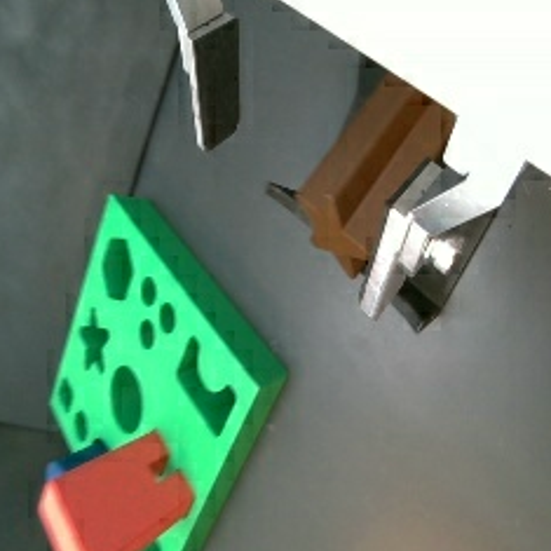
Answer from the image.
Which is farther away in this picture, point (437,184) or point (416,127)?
Point (416,127).
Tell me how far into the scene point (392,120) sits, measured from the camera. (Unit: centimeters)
About 21.9 cm.
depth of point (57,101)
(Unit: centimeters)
About 38.3 cm.
